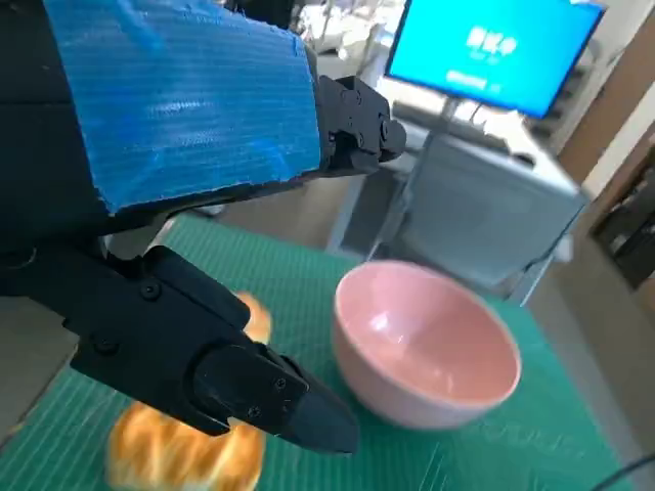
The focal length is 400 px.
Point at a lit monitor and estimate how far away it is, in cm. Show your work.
Location: (496, 52)
Endpoints: (403, 16), (575, 63)
Size in the image = sqrt((575 - 403)^2 + (63 - 16)^2) = 178 px
Real size ≈ 46.9 cm
Distance from the camera = focal length * real size / size in the image = 400 * 46.9 / 178 = 105.4 cm
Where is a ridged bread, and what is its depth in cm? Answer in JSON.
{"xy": [185, 454], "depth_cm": 27.0}
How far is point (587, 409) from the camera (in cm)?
49.7
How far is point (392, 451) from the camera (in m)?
0.37
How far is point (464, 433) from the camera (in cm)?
41.3
